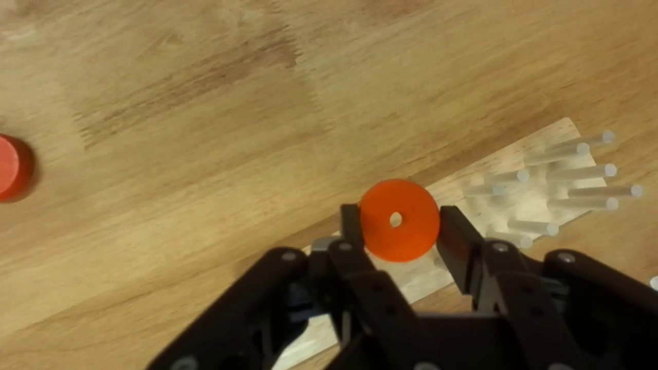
what's the real distance the point at (369, 295) to the point at (339, 14)
Roughly 7.4 in in a straight line.

How far is the point at (369, 295) from me, looking through this camera?
I'd estimate 3.7 in.

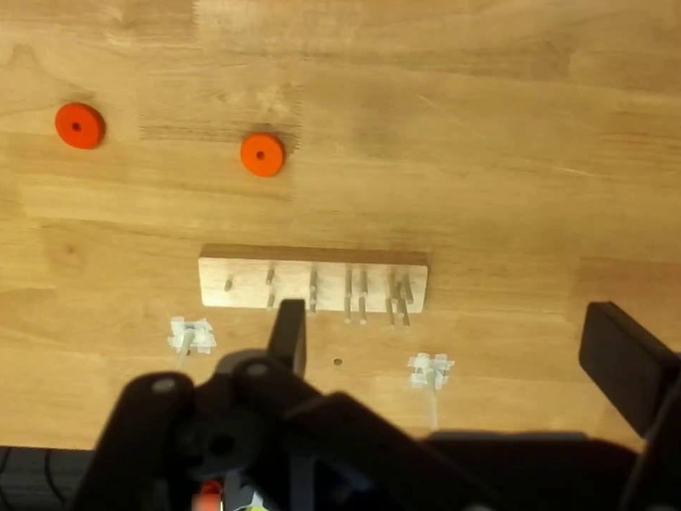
what's the real distance the point at (591, 445) to the point at (56, 250)
Roughly 20.0 in in a straight line.

How far is the point at (96, 250) from me, looking through this camera?
I'd estimate 19.3 in.

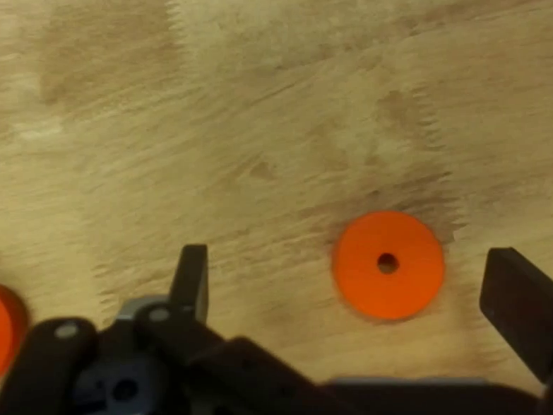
what's the real distance the point at (256, 121) to the point at (272, 267)
Roughly 2.1 in in a straight line.

How far is the point at (412, 329) from me, looking through this camera?
I'd estimate 7.3 in.

